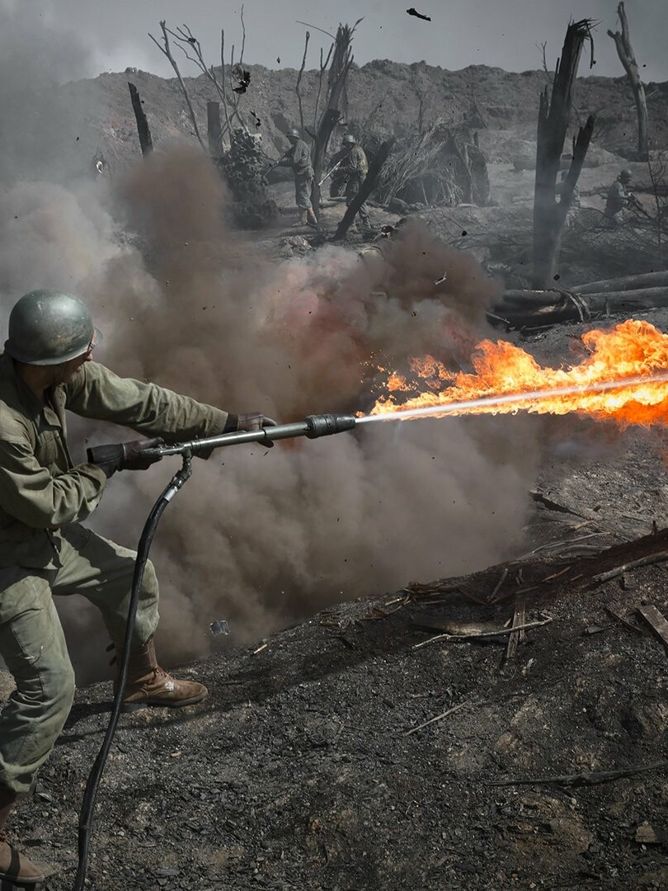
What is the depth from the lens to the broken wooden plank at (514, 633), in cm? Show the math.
Opposite edges: (523, 599), (506, 663)
Actual size across the line of sight ≈ 39.6 cm
Apparent size = √((523 - 506)² + (663 - 599)²) = 66 px
Focal length ≈ 870 px
Depth = focal length · actual size / apparent size = 870 · 39.6 / 66 = 522.0 cm
